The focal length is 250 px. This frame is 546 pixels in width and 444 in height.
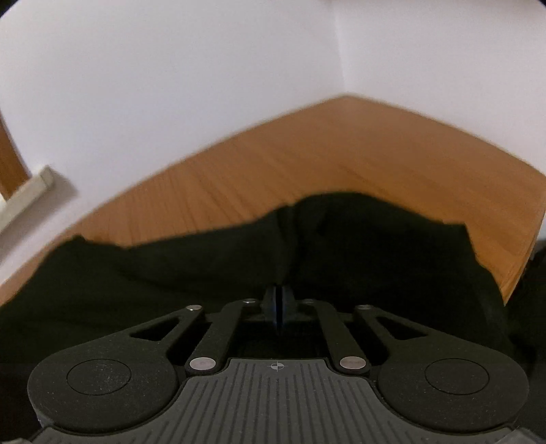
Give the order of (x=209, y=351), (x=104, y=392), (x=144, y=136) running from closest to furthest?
(x=104, y=392)
(x=209, y=351)
(x=144, y=136)

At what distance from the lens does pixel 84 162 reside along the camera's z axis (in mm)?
338

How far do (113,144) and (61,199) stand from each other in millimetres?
140

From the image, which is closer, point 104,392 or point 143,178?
point 104,392

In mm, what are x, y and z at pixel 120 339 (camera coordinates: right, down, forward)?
(-47, 32, 60)

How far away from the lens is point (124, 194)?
1.380 ft

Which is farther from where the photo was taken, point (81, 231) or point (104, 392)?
point (81, 231)

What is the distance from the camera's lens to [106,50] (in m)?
0.28

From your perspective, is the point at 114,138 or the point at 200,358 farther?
the point at 114,138

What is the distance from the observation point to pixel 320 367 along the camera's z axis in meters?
0.06

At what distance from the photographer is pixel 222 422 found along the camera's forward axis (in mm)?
38

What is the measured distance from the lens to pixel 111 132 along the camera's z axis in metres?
0.36

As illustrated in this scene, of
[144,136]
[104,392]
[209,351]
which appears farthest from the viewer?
[144,136]

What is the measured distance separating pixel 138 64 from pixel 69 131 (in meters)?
0.17

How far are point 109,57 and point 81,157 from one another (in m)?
0.19

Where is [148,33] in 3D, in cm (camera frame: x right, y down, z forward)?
(-24.2, -37.2, 32.2)

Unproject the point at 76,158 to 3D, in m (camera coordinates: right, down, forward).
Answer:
(-0.348, -0.127, 0.324)

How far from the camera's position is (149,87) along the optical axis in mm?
379

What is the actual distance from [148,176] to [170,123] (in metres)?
0.11

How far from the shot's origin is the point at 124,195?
421 mm

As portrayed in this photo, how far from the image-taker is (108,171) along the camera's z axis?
379mm

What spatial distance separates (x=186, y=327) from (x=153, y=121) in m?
0.47

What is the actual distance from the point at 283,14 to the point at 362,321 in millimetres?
589
